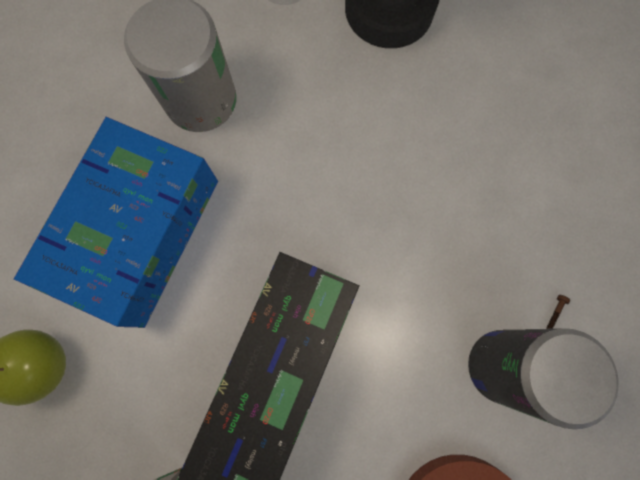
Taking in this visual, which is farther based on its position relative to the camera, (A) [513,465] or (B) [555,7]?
(B) [555,7]

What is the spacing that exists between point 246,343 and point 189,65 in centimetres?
22.3

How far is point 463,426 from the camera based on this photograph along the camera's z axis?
16.74 inches

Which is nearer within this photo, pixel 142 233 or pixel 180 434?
pixel 142 233

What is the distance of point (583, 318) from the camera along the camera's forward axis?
44.5 centimetres

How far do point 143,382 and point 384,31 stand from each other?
40.6 cm

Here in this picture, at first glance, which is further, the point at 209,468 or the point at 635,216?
the point at 635,216

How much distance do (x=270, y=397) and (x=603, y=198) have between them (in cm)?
37.4

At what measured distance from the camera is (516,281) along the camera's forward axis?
1.481 feet

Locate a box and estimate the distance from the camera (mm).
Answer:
[120, 226], 391 mm

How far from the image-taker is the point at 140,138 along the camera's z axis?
40.7cm

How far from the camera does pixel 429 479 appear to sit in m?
0.394

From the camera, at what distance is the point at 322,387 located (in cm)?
43.0

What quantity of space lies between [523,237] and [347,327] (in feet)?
0.633

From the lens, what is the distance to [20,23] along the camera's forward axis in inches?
19.66

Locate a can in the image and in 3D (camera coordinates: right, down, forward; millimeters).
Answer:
[182, 62], at (-108, -140, 372)

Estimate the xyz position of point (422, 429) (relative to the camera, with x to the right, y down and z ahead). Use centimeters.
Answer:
(9.2, 17.0, 42.4)

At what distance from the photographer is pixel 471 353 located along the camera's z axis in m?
0.428

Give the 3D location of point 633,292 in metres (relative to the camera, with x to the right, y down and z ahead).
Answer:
(0.299, 0.050, 0.450)
